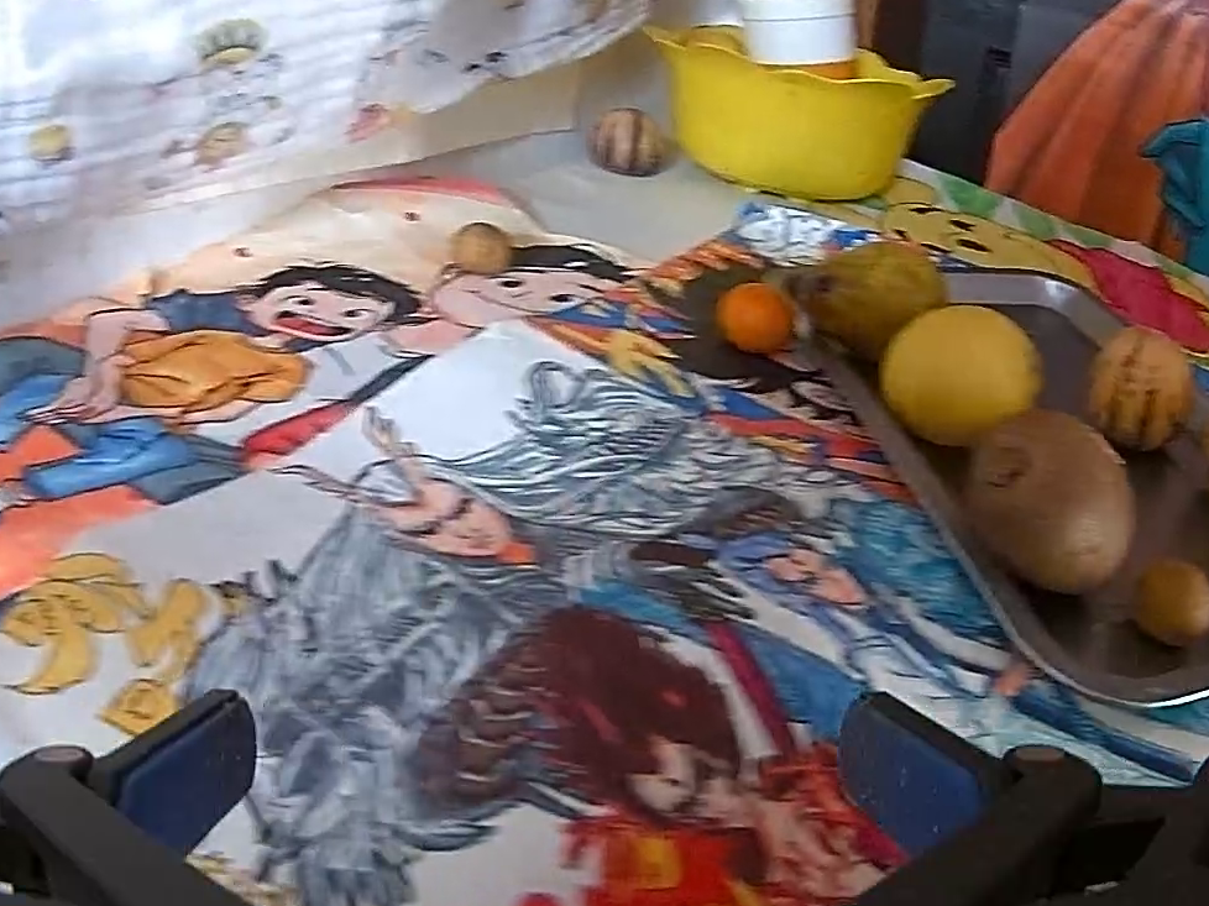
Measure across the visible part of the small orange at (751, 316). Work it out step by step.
Real size ~ 3.6 cm
Edges: (714, 309), (797, 325)
Apparent size = sqrt((797 - 714)**2 + (325 - 309)**2) = 85 px
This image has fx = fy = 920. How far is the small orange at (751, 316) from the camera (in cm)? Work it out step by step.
Depth = focal length * real size / apparent size = 920 * 3.6 / 85 = 39.0 cm
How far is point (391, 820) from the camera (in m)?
0.164
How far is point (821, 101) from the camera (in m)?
0.528
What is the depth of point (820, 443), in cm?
32.8
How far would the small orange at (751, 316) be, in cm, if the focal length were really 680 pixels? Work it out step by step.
Depth = focal length * real size / apparent size = 680 * 3.6 / 85 = 28.8 cm
